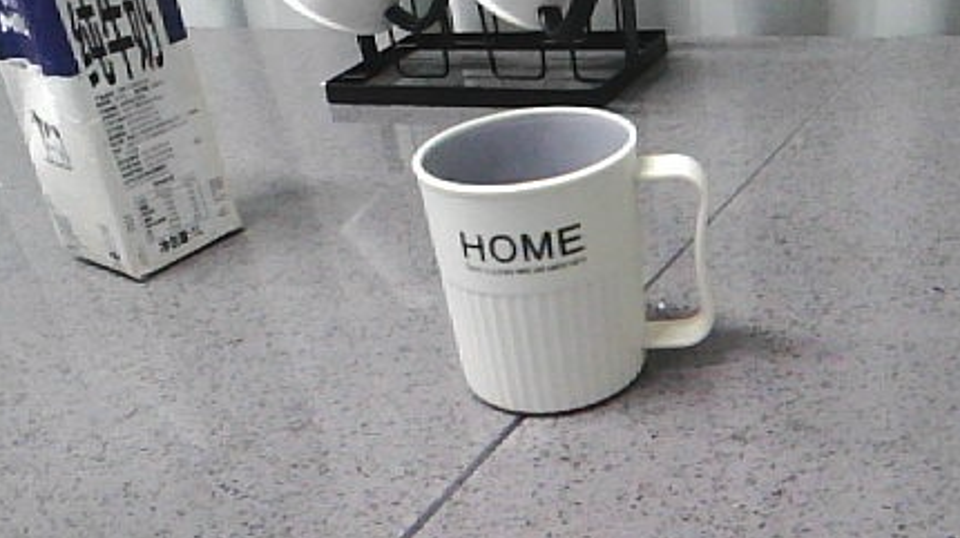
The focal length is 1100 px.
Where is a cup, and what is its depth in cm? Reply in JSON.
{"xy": [530, 188], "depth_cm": 36.5}
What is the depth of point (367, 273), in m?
0.561
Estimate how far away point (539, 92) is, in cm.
73.8
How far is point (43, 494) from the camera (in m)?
0.434
